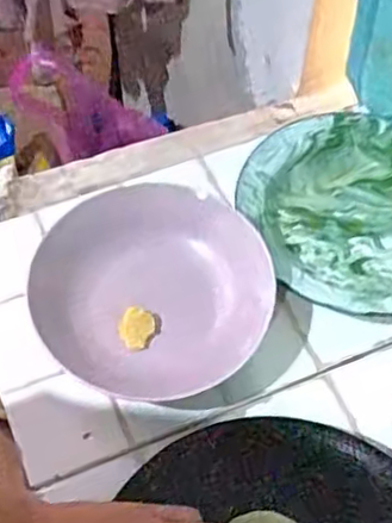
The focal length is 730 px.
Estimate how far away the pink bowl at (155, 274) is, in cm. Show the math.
Endpoints: (26, 290), (277, 290)
Physical size ~ 20.8 cm
Size in pixels = 277 - 26 = 251 px
Depth = focal length * physical size / size in pixels = 730 * 20.8 / 251 = 60.5 cm
